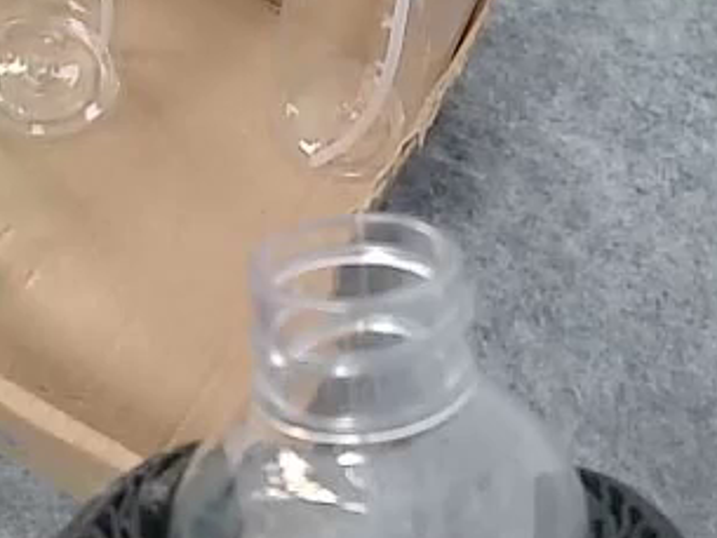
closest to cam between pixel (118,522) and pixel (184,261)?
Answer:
Pixel (118,522).
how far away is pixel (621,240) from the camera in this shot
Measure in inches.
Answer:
14.5 inches.
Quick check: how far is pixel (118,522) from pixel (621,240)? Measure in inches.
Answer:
11.1 inches.
